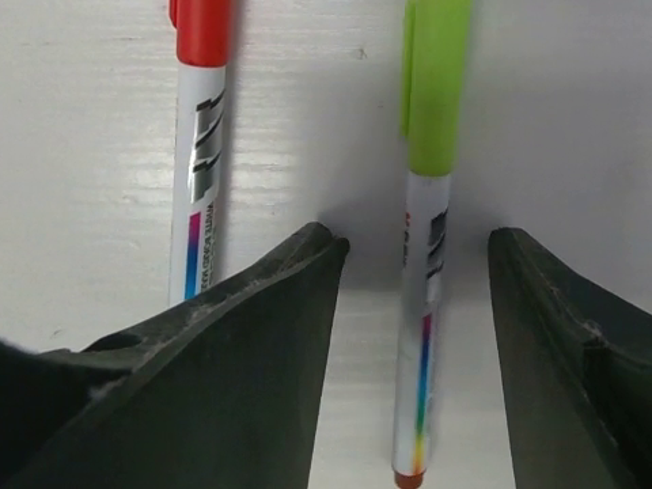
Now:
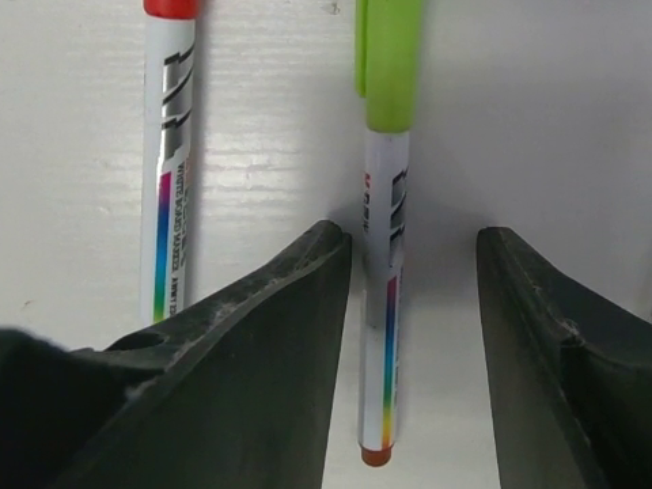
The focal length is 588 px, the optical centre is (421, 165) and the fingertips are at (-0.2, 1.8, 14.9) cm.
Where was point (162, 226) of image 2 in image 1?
[191, 264]
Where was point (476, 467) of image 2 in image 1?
[501, 479]
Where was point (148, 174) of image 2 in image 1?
[178, 213]
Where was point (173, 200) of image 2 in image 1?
[202, 238]
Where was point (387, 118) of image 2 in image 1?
[428, 162]
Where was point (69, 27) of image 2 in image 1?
[101, 71]
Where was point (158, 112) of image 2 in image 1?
[189, 155]
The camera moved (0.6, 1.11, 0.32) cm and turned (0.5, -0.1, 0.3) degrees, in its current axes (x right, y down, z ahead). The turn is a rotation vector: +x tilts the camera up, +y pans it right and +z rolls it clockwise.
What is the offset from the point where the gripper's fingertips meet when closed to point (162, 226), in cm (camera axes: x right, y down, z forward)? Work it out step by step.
In image 1: (191, 264)
Lens distortion: small
Corrected for the turn = (191, 264) rotated by (-0.5, 0.1, -0.3) degrees = (192, 270)
Parallax in y = 270 − 226 = 44 px
Pixels from centre = 270 − 165 = 105 px
Depth = (focal length × move down − pixels from centre × move ahead) / parallax = (588 × 1.11 − 105 × 0.32) / 44 = (652.68 − 33.6) / 44 = 619.08 / 44 = 14.1 cm
Right of the camera = (x − centre x) × depth / focal length = (162 − 421) × 14.1 / 588 = -6.2 cm
Down from the camera = (y − centre y) × depth / focal length = (226 − 165) × 14.1 / 588 = 1.5 cm
From the fingertips = (right, down, depth) − fingertips = (-6.2, 1.5, 14.1) − (-0.2, 1.8, 14.9) = (-6.0, -0.3, -0.8) cm
Is that point where the fingertips would close? no
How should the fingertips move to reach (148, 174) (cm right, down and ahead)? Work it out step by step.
In image 1: (178, 213)
Lens distortion: small
Corrected for the turn = (178, 213) rotated by (-0.5, 0.1, -0.3) degrees = (179, 219)
Parallax in y = 219 − 174 = 45 px
Pixels from centre = 219 − 165 = 54 px
Depth = (focal length × move down − pixels from centre × move ahead) / parallax = (588 × 1.11 − 54 × 0.32) / 45 = (652.68 − 17.28) / 45 = 635.4 / 45 = 14.1 cm
Right of the camera = (x − centre x) × depth / focal length = (148 − 421) × 14.1 / 588 = -6.5 cm
Down from the camera = (y − centre y) × depth / focal length = (174 − 165) × 14.1 / 588 = 0.2 cm
From the fingertips = (right, down, depth) − fingertips = (-6.5, 0.2, 14.1) − (-0.2, 1.8, 14.9) = (-6.3, -1.6, -0.8) cm
Is that point where the fingertips would close? no
